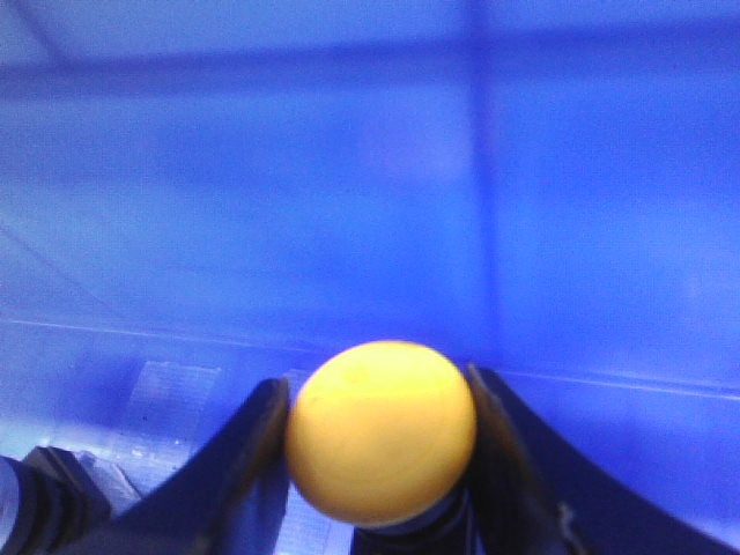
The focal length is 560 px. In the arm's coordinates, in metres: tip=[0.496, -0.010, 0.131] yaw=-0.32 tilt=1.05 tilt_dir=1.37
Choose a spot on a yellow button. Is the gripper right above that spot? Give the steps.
Yellow button: at (379, 431)
Where the gripper would land: (377, 419)
Gap right in the image ≈ 0.004 m
Gap up in the image ≈ -0.012 m
Image right, in the arm's axes = (cos(yaw), sin(yaw)) = (cos(-0.32), sin(-0.32)) = (0.949, -0.315)
Image up, in the arm's axes = (-sin(yaw), cos(yaw)) = (0.315, 0.949)
Move = gap right · image right + gap up · image up = 0.004 · (0.949, -0.315) + (-0.012) · (0.315, 0.949) = (0.000, -0.013) m
Goal = tip + move = (0.496, -0.010) + (0.000, -0.013) = (0.496, -0.023) m
Length of the move = √(0.000² + (-0.013)²) = 0.013 m
Lined up (within 0.02 m)? 0.013 < 0.02, so yes
